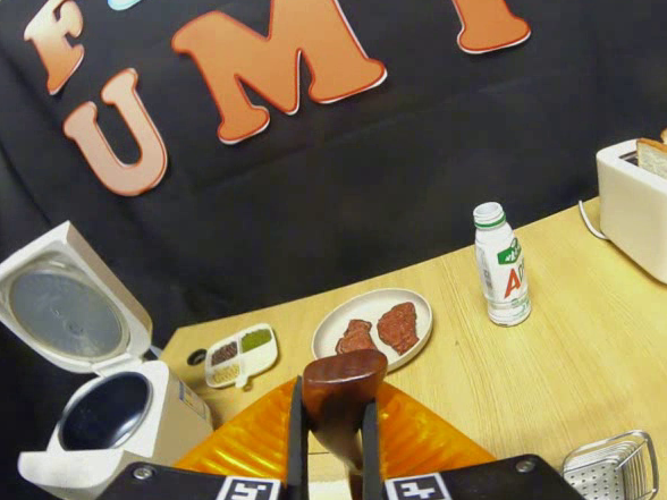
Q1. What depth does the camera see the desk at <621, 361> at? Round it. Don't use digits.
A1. thirty-two centimetres

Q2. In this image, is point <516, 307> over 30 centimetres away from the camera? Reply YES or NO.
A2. YES

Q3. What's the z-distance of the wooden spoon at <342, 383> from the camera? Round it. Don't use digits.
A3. eleven centimetres

